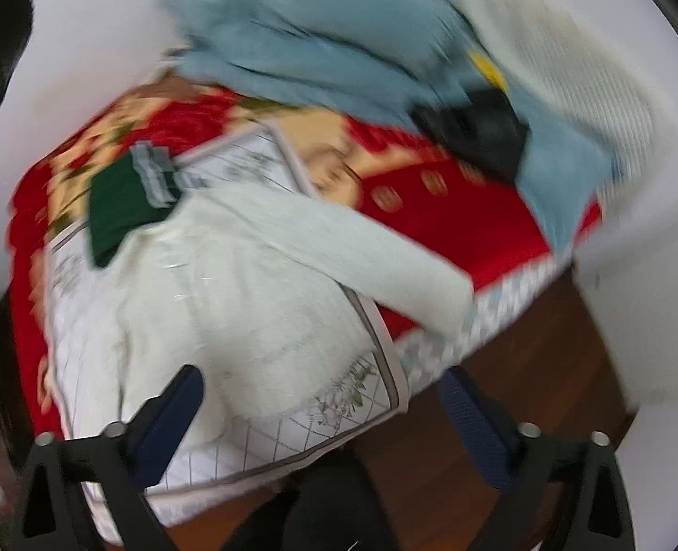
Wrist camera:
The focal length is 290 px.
The point at 128,90 is at a depth of 76.4 cm.
Looking through the camera, the point at 172,91 is about 74.7 cm away.
When the point at 125,79 and the point at 292,40 are compared by camera distance, the farther is the point at 125,79.
